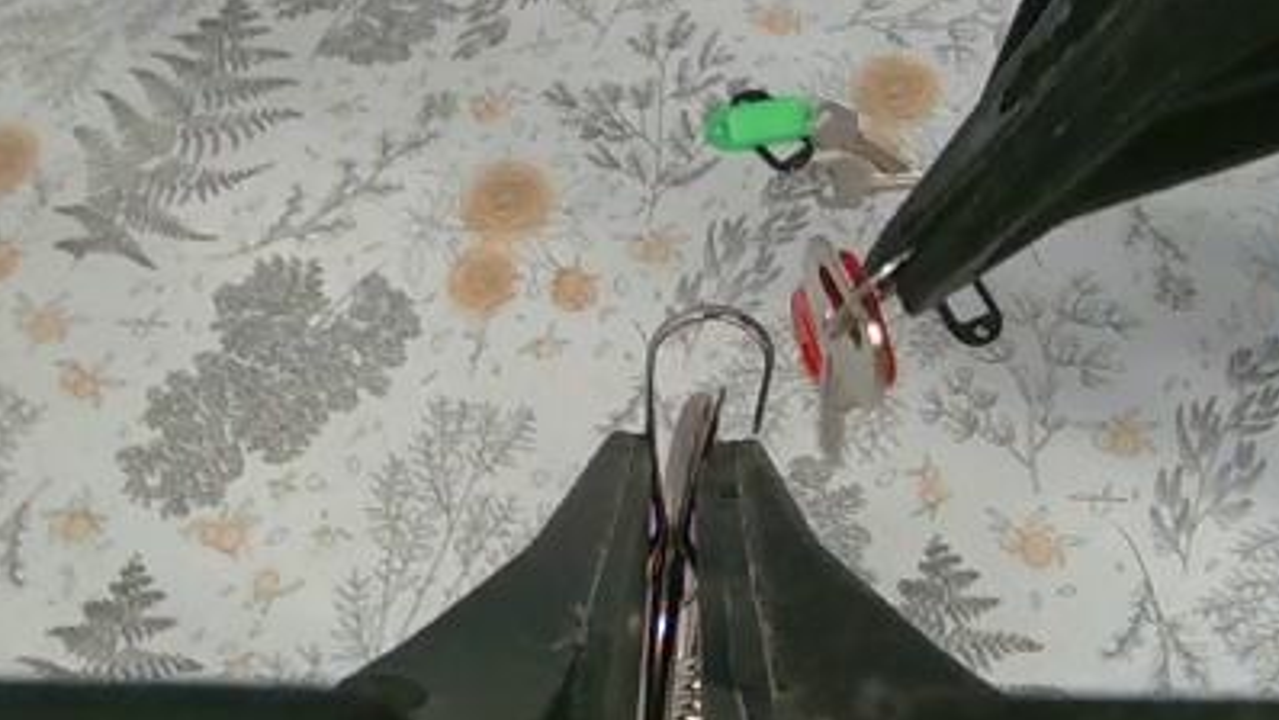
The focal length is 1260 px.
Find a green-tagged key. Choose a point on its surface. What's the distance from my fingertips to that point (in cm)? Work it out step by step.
Where the fingertips would meet: at (666, 465), depth ≈ 14.9 cm
Green-tagged key: at (750, 123), depth ≈ 55.3 cm
Forward = object depth - fingertip depth = 55.3 - 14.9 = 40.4 cm
Right of the fingertips ≈ 2.7 cm
Down from the fingertips ≈ -10.0 cm
Distance = √(forward² + right² + down²) = √(40.4² + 2.7² + (-10.0)²) = 41.7 cm
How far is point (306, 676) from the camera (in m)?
0.442
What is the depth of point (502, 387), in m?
0.498
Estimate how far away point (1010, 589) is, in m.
0.453
